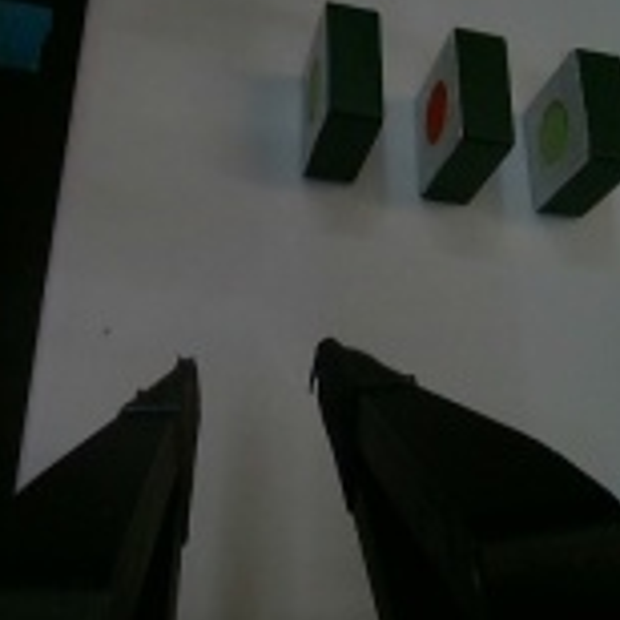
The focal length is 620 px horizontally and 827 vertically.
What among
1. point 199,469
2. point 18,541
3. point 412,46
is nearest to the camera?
point 18,541

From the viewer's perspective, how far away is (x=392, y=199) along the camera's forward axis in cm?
24.1

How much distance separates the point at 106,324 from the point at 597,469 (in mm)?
176

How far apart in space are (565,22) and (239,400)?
197mm

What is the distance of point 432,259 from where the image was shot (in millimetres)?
238

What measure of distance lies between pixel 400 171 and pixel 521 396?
0.077m

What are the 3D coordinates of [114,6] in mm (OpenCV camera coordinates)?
(-78, -91, 237)

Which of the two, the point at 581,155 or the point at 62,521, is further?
the point at 581,155

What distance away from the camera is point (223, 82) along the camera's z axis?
0.239m

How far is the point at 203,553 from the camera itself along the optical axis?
0.636 feet

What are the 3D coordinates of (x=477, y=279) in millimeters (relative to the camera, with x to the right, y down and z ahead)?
(62, -9, 240)

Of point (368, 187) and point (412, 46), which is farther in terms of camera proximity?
point (412, 46)

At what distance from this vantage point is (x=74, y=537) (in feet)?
0.249

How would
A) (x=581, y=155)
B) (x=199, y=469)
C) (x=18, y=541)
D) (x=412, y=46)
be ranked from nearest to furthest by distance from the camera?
(x=18, y=541)
(x=199, y=469)
(x=581, y=155)
(x=412, y=46)

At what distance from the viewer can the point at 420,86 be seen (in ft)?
0.847

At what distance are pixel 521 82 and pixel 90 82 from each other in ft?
0.584

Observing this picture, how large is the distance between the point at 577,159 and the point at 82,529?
20.6 centimetres

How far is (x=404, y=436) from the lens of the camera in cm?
9.9

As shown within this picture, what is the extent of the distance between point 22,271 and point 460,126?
0.506ft

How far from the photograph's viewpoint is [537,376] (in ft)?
0.769

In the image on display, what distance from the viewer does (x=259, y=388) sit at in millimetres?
211

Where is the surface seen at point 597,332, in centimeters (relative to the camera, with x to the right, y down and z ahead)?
(10.8, 0.6, 24.5)

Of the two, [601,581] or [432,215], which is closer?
[601,581]
